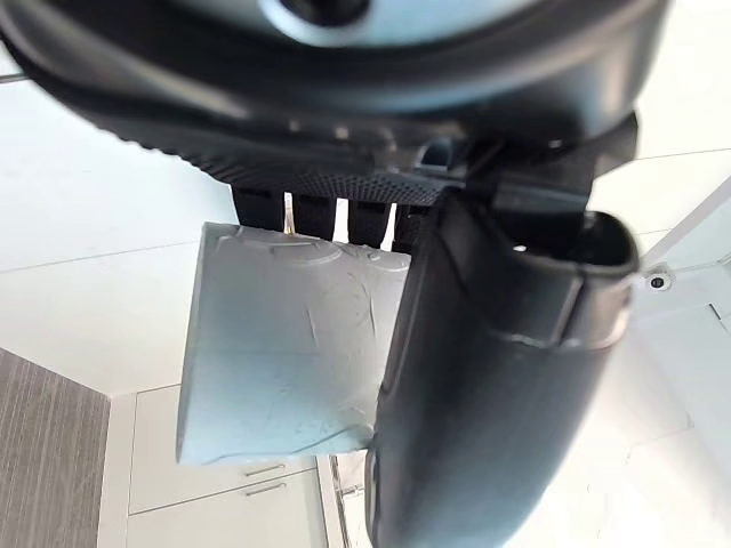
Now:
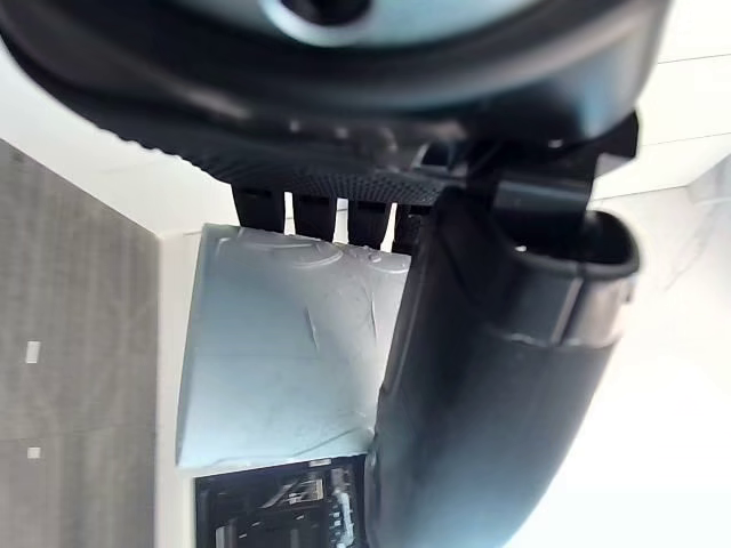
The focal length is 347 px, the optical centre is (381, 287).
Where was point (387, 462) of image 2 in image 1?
on the gripper
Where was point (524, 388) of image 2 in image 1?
on the gripper
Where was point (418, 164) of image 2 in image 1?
on the gripper
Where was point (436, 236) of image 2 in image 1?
on the gripper
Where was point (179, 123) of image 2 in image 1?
on the gripper
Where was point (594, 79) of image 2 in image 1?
on the gripper
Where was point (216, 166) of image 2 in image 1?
on the gripper
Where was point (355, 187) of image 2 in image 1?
on the gripper
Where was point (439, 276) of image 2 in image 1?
on the gripper
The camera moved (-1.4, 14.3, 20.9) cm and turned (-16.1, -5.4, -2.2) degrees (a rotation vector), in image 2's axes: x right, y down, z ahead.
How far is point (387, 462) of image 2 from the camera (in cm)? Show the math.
Match in image 1: it moves with the camera, so can't triangulate
Estimated depth ≈ 7.6 cm
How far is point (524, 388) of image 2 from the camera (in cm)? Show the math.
Match in image 1: it moves with the camera, so can't triangulate
Estimated depth ≈ 5.5 cm
